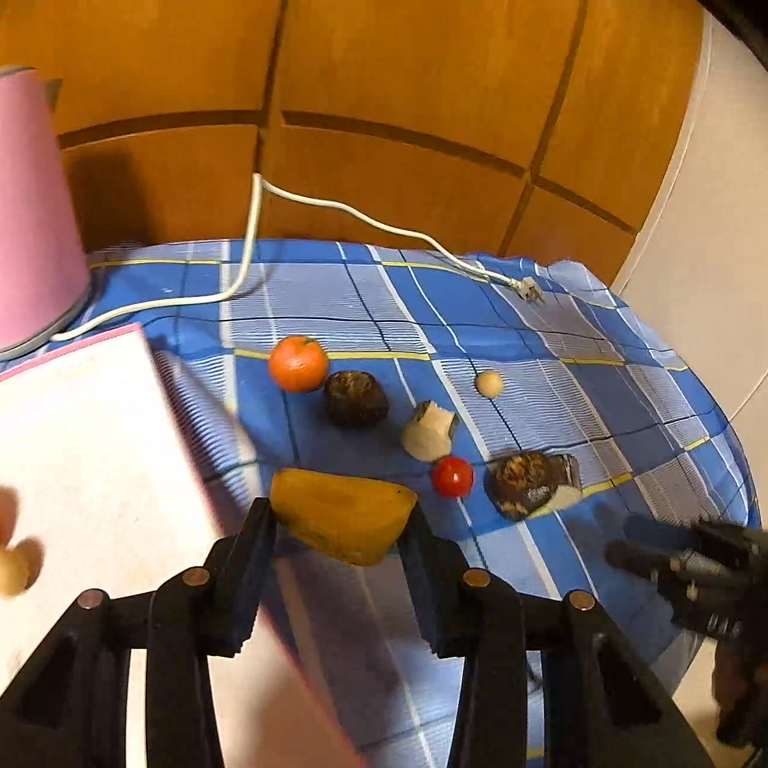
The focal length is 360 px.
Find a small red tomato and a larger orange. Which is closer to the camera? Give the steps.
Small red tomato: at (450, 473), depth ~ 20.7 cm
Larger orange: at (299, 361), depth ~ 23.0 cm
Depths: 20.7 < 23.0
Closer: small red tomato
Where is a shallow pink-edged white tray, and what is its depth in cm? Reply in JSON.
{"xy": [72, 443], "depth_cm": 18.4}
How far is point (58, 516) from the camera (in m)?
0.154
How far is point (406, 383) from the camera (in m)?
0.278
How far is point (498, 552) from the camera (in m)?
0.195
